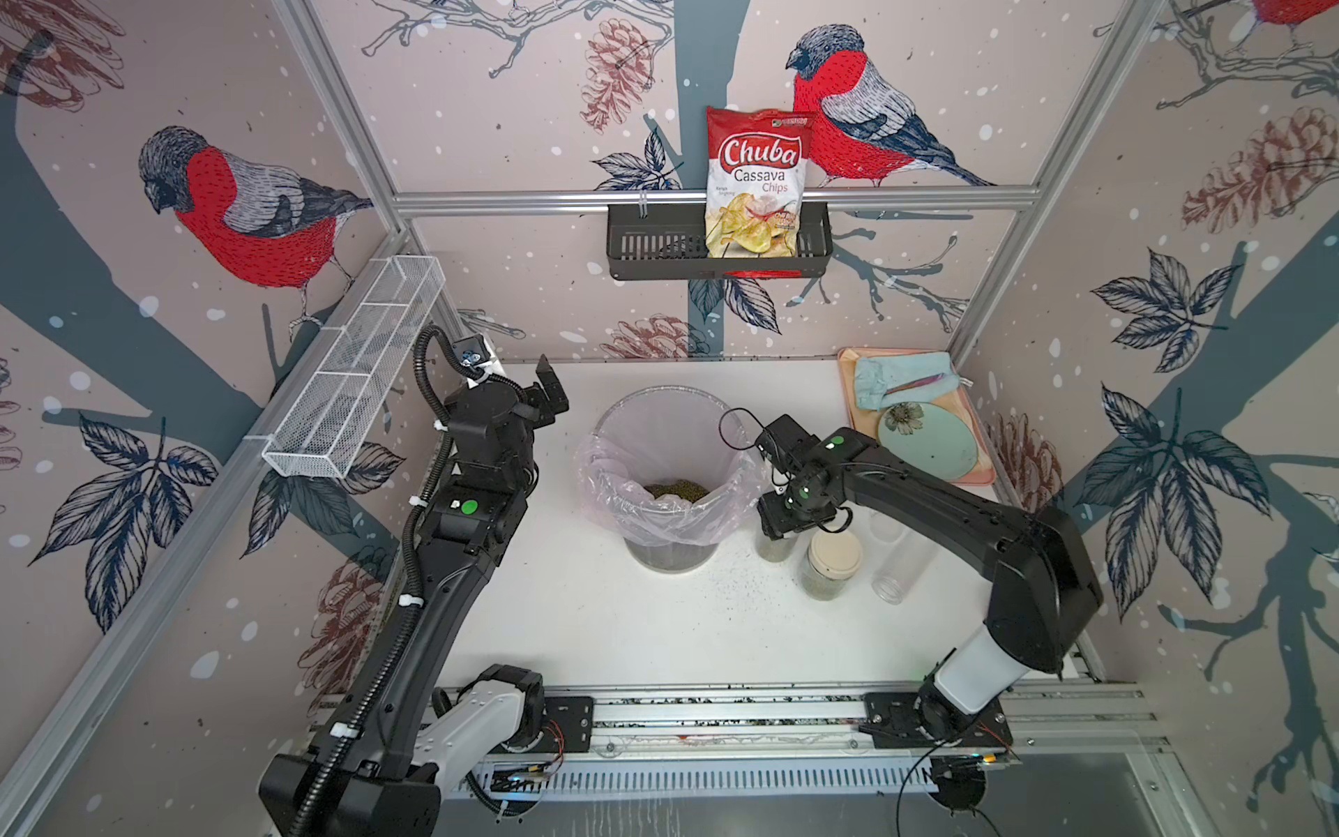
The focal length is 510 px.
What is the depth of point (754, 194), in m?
0.880
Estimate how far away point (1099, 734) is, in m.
0.737
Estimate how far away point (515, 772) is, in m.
0.718
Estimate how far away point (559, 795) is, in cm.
69.8
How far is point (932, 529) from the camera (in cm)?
63.1
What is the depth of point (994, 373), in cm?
114.5
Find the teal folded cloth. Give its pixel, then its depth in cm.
(884, 379), 118.5 cm
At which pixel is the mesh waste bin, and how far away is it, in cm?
(655, 559), 86.0 cm
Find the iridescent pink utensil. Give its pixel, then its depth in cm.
(909, 384), 120.4 cm
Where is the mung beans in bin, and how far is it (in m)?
(684, 489), 0.997 m
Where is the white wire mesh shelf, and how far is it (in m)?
(395, 296), 0.924 m
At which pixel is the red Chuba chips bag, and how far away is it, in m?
(752, 208), 0.890 m
